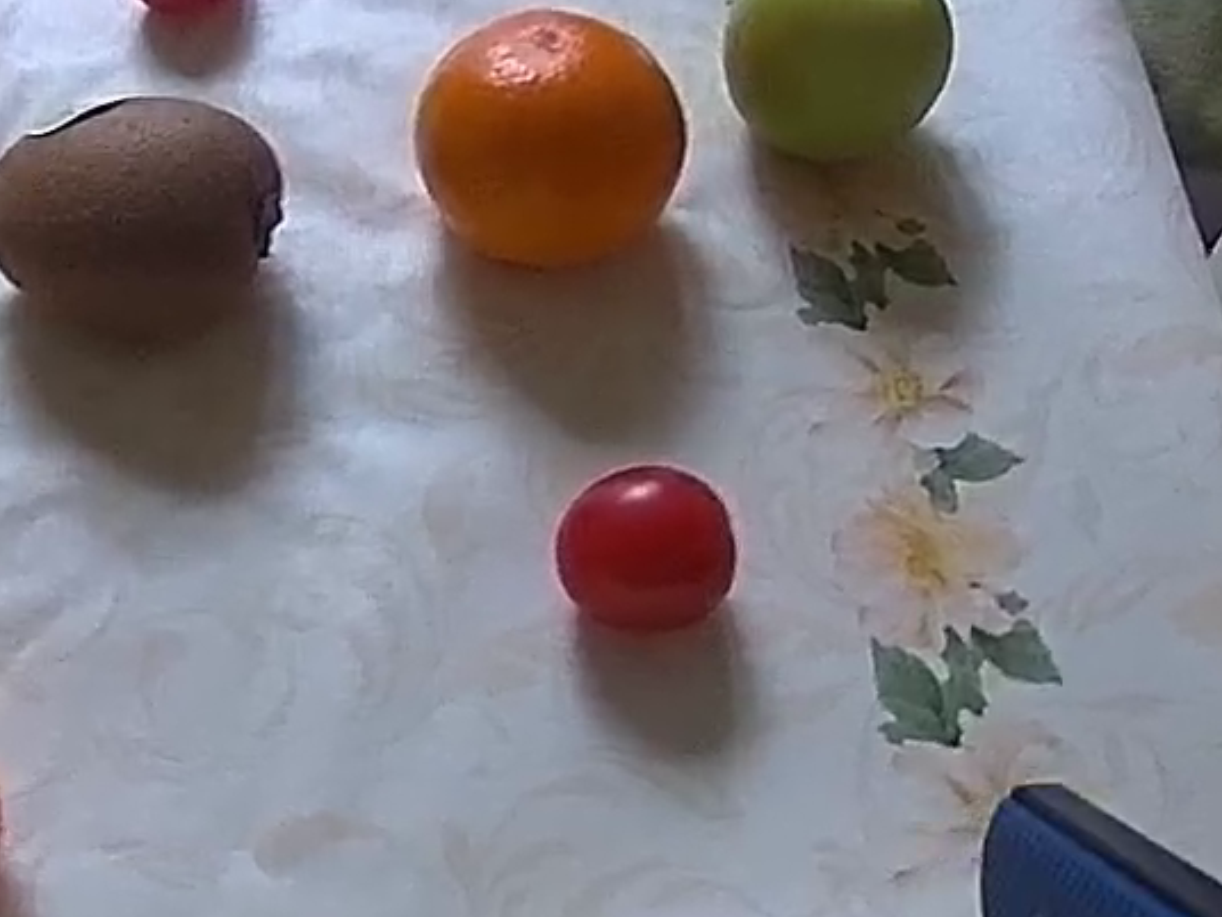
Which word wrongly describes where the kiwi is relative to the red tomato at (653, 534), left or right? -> right
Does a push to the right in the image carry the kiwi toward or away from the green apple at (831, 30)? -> toward
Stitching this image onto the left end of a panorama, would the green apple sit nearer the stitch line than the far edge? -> yes
